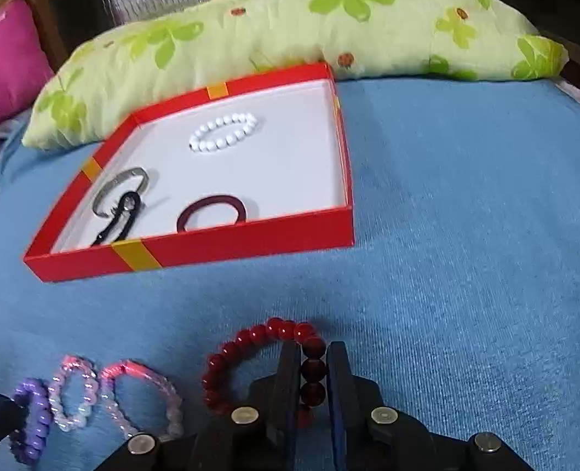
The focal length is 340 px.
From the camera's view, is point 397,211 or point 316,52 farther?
point 316,52

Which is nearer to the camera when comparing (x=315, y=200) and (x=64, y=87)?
(x=315, y=200)

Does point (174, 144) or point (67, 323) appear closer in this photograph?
point (67, 323)

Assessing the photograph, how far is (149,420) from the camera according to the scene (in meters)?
0.14

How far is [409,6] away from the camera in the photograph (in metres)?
0.32

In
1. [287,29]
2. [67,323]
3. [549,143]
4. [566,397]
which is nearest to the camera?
[566,397]

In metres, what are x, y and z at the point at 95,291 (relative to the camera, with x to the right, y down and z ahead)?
(-0.141, 0.038, 0.212)

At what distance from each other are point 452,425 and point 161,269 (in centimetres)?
19.0

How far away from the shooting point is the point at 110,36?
1.517 ft

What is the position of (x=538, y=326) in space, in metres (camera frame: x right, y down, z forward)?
(0.124, 0.043, 0.130)

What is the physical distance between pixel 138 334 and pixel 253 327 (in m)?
0.08

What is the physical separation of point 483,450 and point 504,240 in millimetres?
152

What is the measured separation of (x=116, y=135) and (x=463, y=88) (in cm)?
42.0

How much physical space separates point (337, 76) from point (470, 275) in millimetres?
297

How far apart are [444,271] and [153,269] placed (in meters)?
0.18

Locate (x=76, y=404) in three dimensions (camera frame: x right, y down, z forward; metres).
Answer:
(-0.128, 0.096, 0.150)

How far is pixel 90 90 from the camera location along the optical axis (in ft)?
1.26

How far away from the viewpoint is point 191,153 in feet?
1.01

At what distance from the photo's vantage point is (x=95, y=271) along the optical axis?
8.53 inches

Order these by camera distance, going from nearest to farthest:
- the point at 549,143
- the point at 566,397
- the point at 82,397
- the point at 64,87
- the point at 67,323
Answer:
the point at 566,397 < the point at 82,397 < the point at 67,323 < the point at 549,143 < the point at 64,87

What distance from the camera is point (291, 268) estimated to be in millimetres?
190

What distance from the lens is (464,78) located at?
1.126 feet

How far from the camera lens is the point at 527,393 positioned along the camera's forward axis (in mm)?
109
